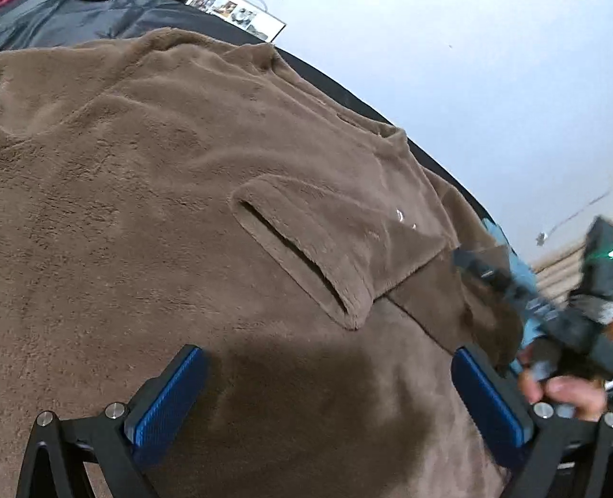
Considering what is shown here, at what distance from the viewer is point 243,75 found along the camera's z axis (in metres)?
0.252

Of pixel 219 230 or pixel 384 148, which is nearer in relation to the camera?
pixel 219 230

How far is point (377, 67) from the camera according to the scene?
2.734 ft

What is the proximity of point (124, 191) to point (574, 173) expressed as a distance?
138.7 centimetres

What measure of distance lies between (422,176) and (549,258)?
122.1cm

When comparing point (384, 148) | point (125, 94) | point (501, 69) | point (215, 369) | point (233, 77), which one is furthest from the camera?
point (501, 69)

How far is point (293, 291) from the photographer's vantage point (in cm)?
17.7

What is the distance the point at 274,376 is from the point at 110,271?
0.097 metres

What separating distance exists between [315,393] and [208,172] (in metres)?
0.149

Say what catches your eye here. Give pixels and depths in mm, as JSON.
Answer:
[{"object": "brown sweater", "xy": [152, 203], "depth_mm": 145}]

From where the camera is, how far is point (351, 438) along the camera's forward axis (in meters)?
0.147

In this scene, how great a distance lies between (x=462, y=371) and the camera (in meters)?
0.091

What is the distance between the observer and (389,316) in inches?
8.63

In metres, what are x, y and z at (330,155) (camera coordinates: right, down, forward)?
(0.022, -0.090, 0.273)

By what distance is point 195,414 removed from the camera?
4.30 inches

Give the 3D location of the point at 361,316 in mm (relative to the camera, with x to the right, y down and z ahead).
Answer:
(38, 47, 198)

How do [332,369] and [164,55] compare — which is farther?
[164,55]

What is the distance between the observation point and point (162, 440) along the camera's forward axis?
0.070m
